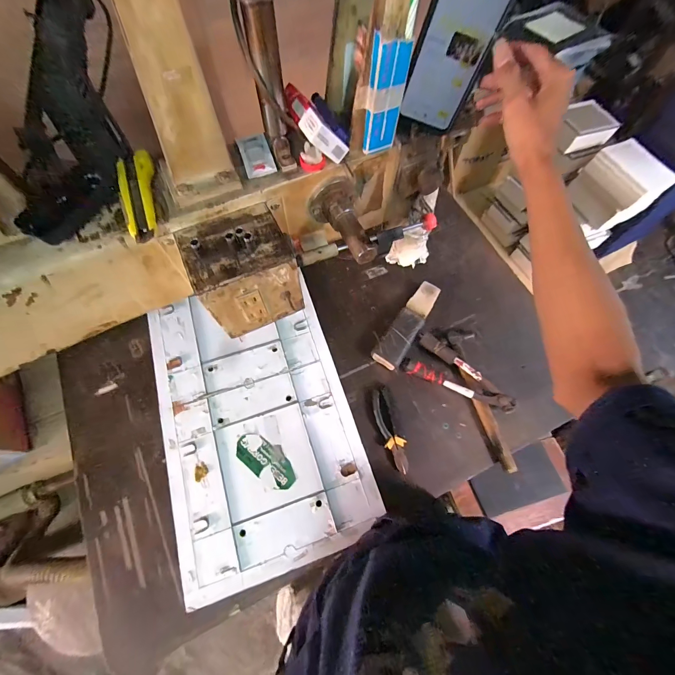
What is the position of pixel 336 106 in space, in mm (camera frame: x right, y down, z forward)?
(-1, -305, 410)

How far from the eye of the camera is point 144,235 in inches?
13.22

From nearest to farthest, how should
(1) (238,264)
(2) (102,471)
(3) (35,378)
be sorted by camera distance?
(1) (238,264) < (2) (102,471) < (3) (35,378)

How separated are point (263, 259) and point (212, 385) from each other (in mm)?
336

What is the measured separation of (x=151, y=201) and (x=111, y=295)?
143 millimetres

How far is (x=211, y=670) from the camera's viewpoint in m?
1.070

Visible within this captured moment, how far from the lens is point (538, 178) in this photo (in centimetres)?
34.6

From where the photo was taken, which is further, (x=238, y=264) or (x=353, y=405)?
(x=353, y=405)

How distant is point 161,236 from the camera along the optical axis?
372 millimetres

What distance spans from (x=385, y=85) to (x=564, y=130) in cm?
133.8

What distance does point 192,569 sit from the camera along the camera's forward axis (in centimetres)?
48.6

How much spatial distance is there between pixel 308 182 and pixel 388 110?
0.123 meters

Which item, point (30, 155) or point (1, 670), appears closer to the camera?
point (30, 155)

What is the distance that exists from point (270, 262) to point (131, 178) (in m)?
0.200

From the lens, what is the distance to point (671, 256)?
74.69 inches

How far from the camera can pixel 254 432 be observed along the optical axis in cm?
56.5

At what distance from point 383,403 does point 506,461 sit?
23.9 cm

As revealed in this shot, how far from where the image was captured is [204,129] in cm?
32.3

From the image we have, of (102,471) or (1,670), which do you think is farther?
(1,670)

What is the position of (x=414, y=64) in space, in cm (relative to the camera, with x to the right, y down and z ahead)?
(9.3, -33.0, 37.4)

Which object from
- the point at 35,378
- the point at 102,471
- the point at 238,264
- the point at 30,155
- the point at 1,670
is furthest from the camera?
the point at 1,670

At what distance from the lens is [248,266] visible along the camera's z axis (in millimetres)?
353

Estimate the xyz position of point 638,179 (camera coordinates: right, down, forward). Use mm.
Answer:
(1035, -542, 1065)
